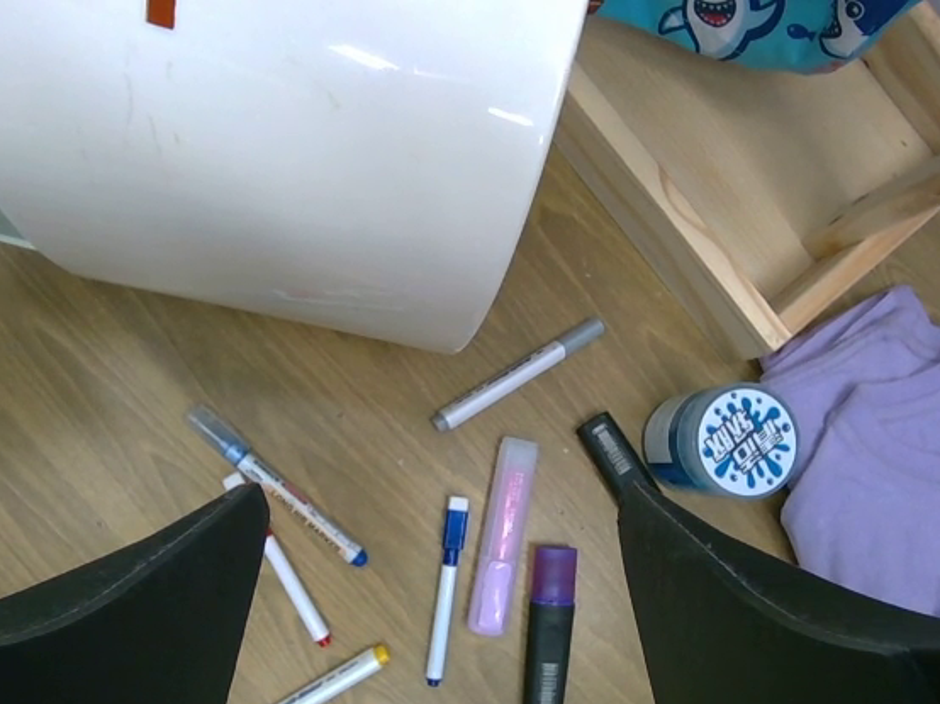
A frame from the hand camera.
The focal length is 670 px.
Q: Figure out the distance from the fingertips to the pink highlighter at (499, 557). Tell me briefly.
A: 0.254m from the fingertips.
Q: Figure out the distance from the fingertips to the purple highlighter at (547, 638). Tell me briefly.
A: 0.276m from the fingertips.
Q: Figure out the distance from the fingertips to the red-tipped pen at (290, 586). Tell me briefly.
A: 0.264m from the fingertips.
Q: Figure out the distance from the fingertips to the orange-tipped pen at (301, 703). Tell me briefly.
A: 0.286m from the fingertips.
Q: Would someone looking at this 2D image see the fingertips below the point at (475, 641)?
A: No.
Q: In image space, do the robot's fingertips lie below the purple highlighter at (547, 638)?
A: No.
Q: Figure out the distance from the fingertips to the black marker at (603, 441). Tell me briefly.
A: 0.276m from the fingertips.
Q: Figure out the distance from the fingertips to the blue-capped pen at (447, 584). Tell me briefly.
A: 0.258m from the fingertips.
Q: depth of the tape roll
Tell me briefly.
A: That's 0.361m.
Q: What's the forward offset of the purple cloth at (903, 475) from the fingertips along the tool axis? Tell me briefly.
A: Around 0.153m to go.
